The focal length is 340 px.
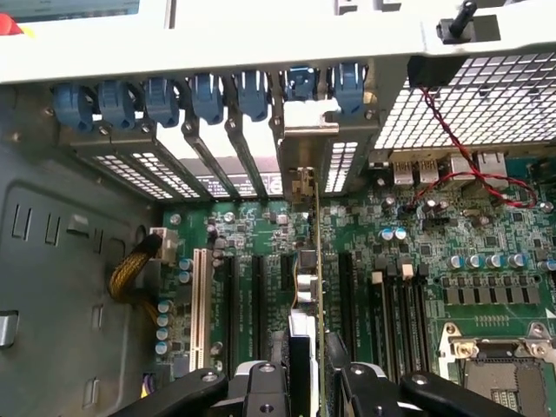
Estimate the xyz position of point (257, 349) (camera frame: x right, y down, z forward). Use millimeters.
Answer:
(-14, 94, 233)

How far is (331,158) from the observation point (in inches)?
7.20

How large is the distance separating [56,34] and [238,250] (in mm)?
239

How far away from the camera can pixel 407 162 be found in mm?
241

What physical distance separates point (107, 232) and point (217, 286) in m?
0.084

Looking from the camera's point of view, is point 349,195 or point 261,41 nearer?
point 261,41

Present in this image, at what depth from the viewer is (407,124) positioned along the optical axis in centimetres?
19.2

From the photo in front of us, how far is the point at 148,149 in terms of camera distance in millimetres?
166

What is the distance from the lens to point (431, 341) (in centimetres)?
22.7

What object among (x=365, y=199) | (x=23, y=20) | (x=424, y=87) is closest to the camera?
(x=424, y=87)

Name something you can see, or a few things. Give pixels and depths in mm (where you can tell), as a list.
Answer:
- motherboard (434, 253): 240 mm
- gpu (306, 280)

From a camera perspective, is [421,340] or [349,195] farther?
[349,195]

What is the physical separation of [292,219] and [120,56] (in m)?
0.163

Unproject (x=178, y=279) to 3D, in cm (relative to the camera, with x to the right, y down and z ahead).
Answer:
(-7.2, 4.9, 25.0)

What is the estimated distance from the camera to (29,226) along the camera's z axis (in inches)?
5.71

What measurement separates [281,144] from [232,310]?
0.432 ft

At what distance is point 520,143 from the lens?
0.220m

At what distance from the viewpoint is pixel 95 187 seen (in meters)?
0.191
